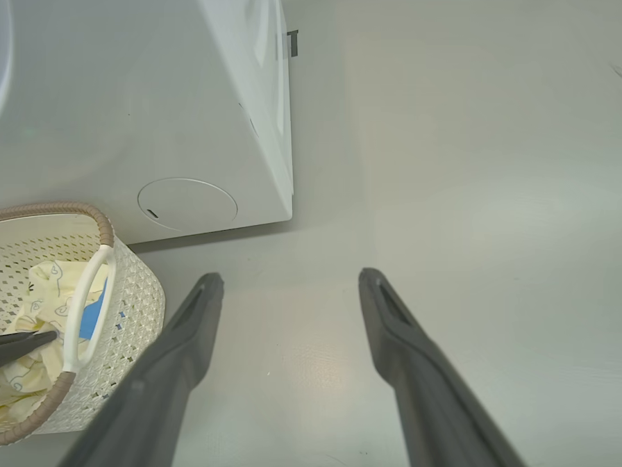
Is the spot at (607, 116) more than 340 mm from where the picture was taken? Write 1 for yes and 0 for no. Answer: 1
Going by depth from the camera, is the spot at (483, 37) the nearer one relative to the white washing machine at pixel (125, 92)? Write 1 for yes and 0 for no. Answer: 0
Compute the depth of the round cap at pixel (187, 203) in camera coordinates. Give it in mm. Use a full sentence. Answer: Along the camera's viewing axis, the round cap at pixel (187, 203) is 371 mm out.
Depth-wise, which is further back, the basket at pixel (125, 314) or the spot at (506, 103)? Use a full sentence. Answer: Comparing the basket at pixel (125, 314) with the spot at (506, 103), the object at greater depth is the spot at (506, 103).
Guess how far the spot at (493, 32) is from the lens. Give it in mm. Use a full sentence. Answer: Relative to the camera, the spot at (493, 32) sits at a depth of 561 mm.
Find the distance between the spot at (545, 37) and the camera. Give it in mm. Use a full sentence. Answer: The estimated depth of the spot at (545, 37) from the camera is 535 mm.
